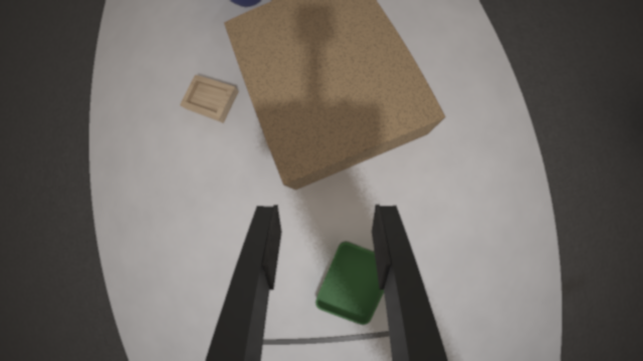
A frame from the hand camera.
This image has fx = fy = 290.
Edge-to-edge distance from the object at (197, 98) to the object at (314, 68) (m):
0.027
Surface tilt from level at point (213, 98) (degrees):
0
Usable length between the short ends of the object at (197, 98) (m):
0.064
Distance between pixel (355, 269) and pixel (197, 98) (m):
0.360
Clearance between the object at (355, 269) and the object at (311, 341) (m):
0.023
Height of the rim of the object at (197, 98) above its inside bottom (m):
0.011
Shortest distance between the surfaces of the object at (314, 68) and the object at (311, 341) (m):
0.222
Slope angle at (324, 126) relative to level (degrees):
0
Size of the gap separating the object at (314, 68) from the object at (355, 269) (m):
0.092
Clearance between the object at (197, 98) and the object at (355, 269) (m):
0.253
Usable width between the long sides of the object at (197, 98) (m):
0.039
